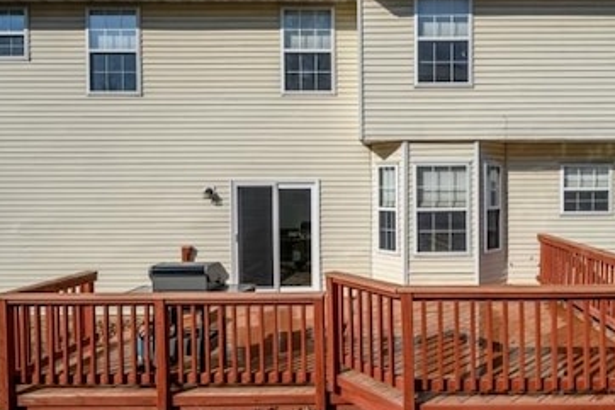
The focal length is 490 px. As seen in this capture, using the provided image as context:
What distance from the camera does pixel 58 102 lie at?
9.10 metres

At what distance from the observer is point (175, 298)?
4.60 m

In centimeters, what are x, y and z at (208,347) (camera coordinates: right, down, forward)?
(-83, 125, 460)

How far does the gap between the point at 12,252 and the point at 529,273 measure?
341 inches

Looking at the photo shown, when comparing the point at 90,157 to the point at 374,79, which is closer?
the point at 374,79

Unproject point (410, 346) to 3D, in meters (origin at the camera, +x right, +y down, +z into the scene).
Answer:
(0.82, 1.11, 3.82)

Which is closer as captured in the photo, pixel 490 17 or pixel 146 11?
pixel 490 17

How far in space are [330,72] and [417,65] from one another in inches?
61.1

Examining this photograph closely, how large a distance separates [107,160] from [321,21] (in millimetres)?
4250

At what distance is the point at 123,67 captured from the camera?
29.3ft

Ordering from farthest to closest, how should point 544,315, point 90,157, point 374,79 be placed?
point 90,157 > point 374,79 > point 544,315

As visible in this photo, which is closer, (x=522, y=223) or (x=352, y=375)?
(x=352, y=375)

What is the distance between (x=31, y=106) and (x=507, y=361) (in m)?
8.61

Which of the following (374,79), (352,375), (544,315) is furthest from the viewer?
(374,79)

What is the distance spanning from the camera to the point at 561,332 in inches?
218

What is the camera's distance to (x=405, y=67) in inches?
295

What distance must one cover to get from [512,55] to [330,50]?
298 cm

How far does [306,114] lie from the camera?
27.7ft

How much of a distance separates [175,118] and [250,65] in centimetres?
152

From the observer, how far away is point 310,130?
332 inches

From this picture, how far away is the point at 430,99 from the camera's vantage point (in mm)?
7449

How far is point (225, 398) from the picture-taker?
451 cm

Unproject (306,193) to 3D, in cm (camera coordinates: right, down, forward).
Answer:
(4, -21, 853)
